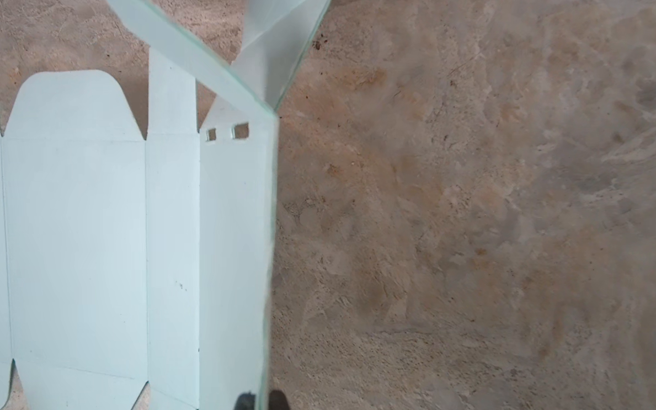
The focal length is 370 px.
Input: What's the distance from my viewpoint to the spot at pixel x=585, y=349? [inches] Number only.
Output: 8.8
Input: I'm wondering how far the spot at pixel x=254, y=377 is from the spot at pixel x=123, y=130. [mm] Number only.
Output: 144
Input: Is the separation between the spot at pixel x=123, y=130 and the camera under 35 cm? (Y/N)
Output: Y.
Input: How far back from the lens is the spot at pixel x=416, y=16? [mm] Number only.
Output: 259
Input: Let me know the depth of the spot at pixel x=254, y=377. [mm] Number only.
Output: 86
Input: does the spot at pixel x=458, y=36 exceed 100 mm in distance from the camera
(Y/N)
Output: Y.
